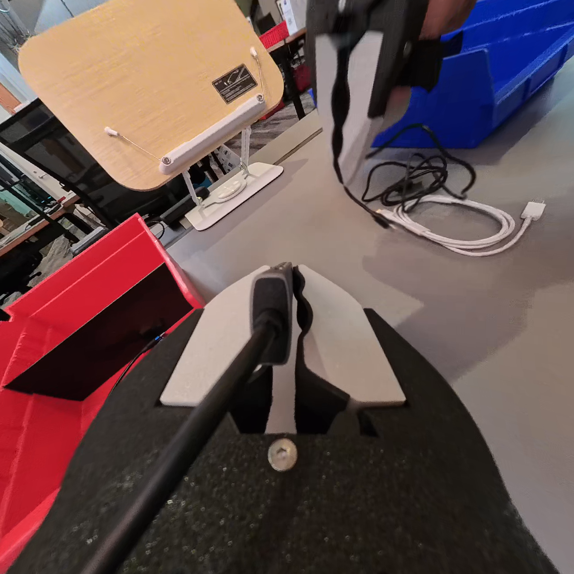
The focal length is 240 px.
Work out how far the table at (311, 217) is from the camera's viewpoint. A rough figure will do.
Looks like 35 centimeters.
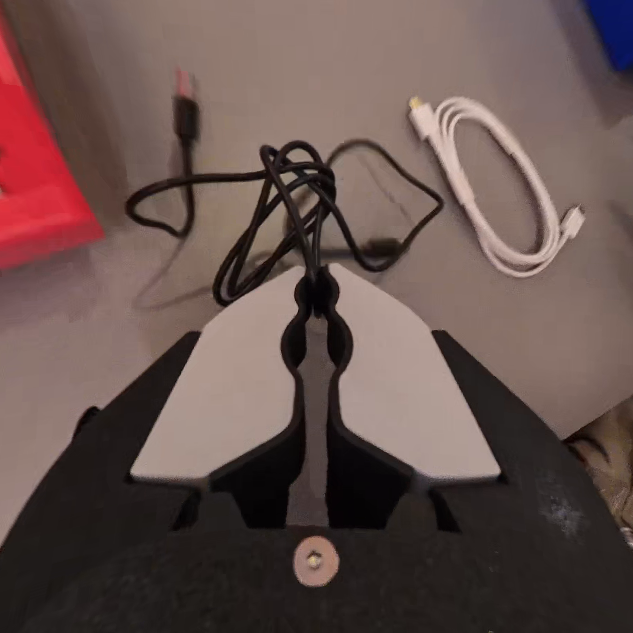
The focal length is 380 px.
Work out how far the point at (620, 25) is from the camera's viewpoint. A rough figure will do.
Looks like 26 centimeters.
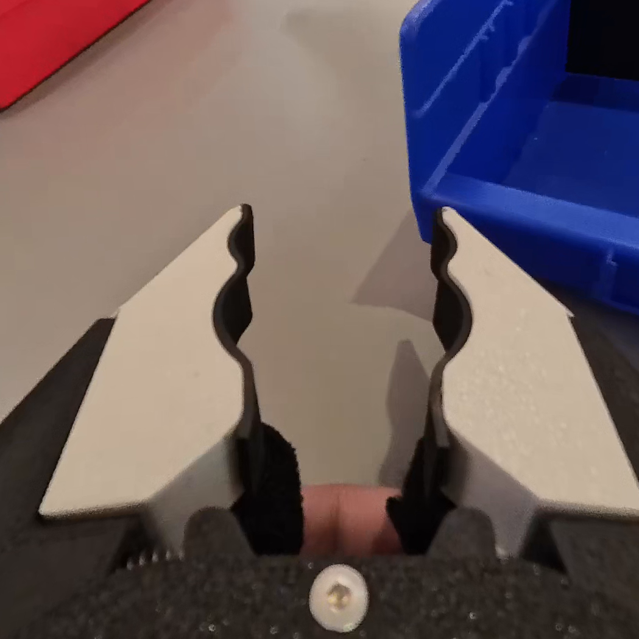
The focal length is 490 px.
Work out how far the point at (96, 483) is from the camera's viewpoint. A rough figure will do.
Looks like 7 centimeters.
